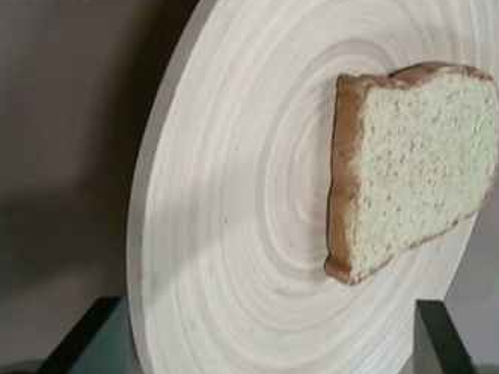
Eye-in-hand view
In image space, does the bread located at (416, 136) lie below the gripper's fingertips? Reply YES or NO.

NO

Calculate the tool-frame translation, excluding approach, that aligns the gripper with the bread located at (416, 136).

74 millimeters to the right, 38 millimeters up

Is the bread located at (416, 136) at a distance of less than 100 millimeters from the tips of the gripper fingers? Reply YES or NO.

NO

